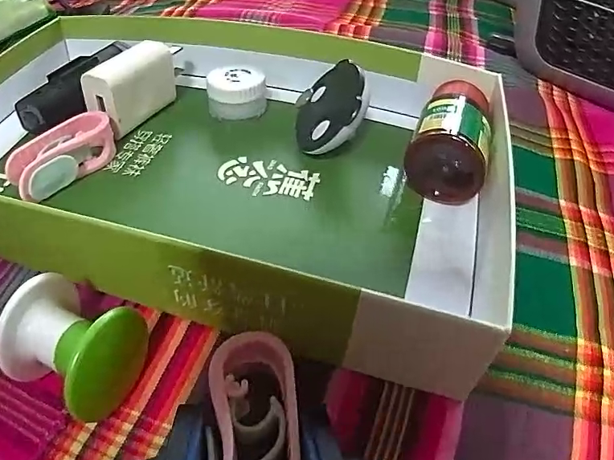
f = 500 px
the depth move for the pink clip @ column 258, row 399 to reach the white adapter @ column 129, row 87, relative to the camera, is farther
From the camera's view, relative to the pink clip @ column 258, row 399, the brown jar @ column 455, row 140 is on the right.
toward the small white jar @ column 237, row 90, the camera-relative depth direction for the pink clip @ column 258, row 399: farther
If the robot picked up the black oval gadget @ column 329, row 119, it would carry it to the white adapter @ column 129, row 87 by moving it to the left in the frame.
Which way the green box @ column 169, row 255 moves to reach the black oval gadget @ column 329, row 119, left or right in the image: right.
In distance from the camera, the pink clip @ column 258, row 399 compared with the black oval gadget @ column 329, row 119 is closer.
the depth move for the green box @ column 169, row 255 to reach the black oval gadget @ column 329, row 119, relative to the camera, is farther
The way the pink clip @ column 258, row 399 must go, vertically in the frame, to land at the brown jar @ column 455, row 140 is up.
